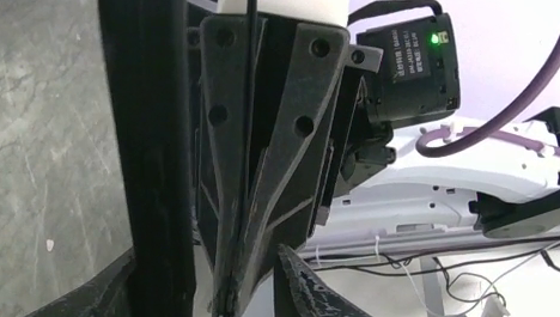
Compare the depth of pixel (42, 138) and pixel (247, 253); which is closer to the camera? pixel (247, 253)
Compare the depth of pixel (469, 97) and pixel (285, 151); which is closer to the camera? pixel (285, 151)
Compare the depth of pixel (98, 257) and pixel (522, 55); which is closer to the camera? pixel (98, 257)
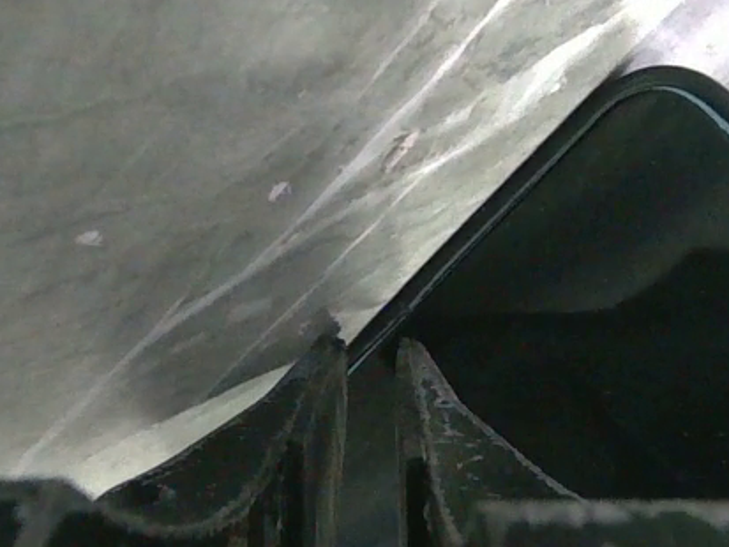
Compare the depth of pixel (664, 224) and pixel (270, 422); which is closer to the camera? pixel (270, 422)
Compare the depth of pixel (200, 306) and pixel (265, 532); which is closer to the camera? pixel (265, 532)
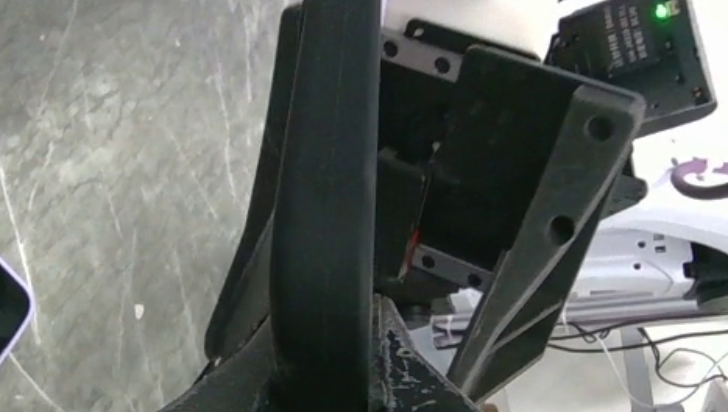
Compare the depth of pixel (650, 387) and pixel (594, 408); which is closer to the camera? pixel (650, 387)
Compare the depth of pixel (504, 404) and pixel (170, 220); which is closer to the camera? pixel (170, 220)
